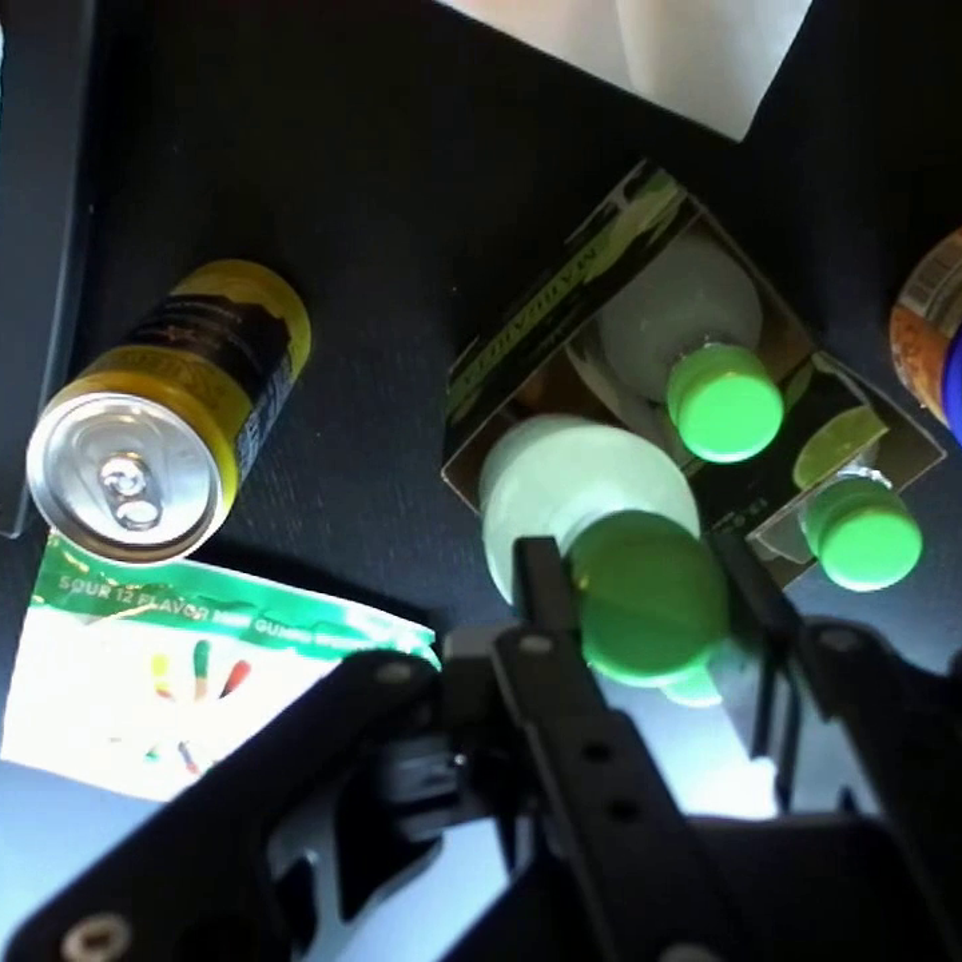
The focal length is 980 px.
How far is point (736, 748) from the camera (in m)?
0.494
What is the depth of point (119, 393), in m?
0.264
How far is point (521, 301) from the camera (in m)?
0.378
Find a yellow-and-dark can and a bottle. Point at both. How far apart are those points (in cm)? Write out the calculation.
Yellow-and-dark can: at (152, 429), depth ≈ 26.9 cm
Bottle: at (682, 318), depth ≈ 28.6 cm
Difference in the image plane ≈ 15.3 cm
Depth difference = 28.6 - 26.9 = 1.7 cm
Total distance = √(difference in the image plane² + depth difference²) = √(15.3² + 1.7²) = 15.4 cm
